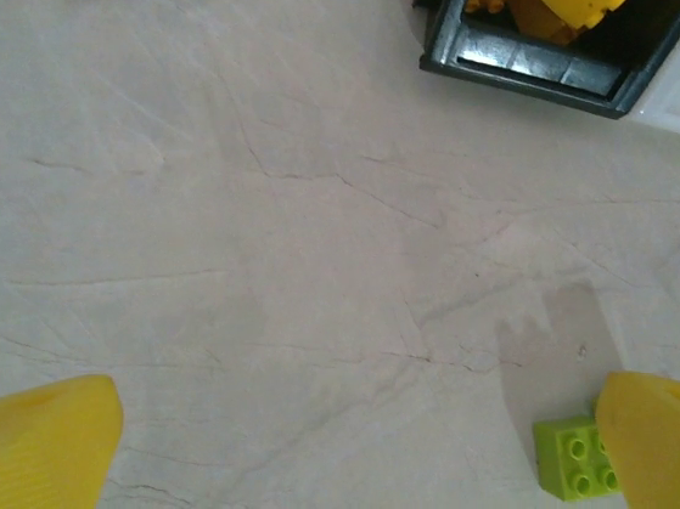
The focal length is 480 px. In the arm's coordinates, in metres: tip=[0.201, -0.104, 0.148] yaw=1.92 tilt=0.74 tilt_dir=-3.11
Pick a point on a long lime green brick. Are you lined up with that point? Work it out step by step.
Long lime green brick: at (573, 465)
Spot straight below the gripper: (275, 362)
Error right in the image ≈ 0.138 m
Error up in the image ≈ -0.049 m
Image right, in the arm's axes = (cos(yaw), sin(yaw)) = (cos(1.92), sin(1.92)) = (-0.342, 0.940)
Image up, in the arm's axes = (-sin(yaw), cos(yaw)) = (-0.940, -0.342)
Move = error right × image right + error up × image up = 0.138 × (-0.342, 0.940) + (-0.049) × (-0.940, -0.342) = (-0.001, 0.146) m
New position = tip + move = (0.201, -0.104) + (-0.001, 0.146) = (0.200, 0.042) m
Length of the move = √((-0.001)² + 0.146²) = 0.146 m
Lined up (within 0.02 m)? 0.146 ≥ 0.02, so no
